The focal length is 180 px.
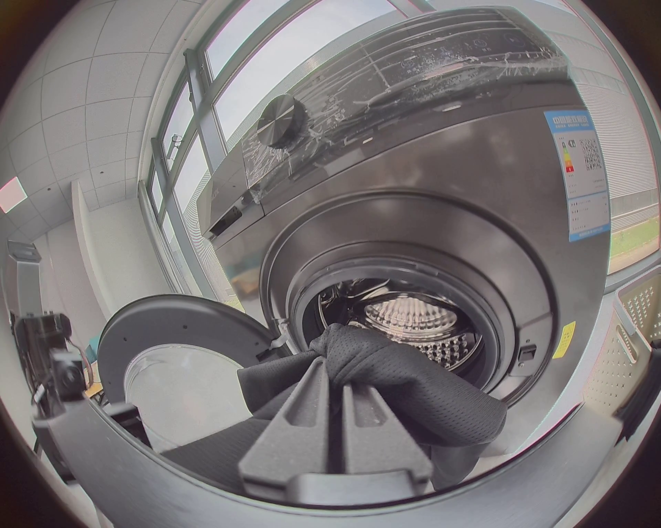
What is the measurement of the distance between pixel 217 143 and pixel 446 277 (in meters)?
1.630

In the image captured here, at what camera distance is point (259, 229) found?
0.241 m

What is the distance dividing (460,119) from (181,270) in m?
3.767

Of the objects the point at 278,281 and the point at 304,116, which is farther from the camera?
the point at 278,281

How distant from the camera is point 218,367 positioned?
261 millimetres

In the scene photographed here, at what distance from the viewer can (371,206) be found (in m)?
0.163

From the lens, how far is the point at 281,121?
148 millimetres

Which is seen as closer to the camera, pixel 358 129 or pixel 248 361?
pixel 358 129

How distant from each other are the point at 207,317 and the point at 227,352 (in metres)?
0.073

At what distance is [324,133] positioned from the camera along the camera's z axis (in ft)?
0.462

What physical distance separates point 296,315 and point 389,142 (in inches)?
10.48

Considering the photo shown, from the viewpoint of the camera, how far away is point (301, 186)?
18.1cm

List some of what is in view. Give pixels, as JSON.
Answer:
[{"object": "white panelled ceiling", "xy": [89, 96]}]

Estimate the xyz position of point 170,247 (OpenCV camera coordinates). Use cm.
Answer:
(-294.9, -29.5, 259.3)

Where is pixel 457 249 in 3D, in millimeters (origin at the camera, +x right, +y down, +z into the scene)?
(115, -13, 143)

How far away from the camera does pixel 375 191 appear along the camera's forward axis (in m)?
0.152

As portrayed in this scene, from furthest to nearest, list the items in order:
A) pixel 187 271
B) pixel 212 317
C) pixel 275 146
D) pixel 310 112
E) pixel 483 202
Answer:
pixel 187 271 → pixel 212 317 → pixel 275 146 → pixel 310 112 → pixel 483 202

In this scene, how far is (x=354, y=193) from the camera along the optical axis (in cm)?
16.2
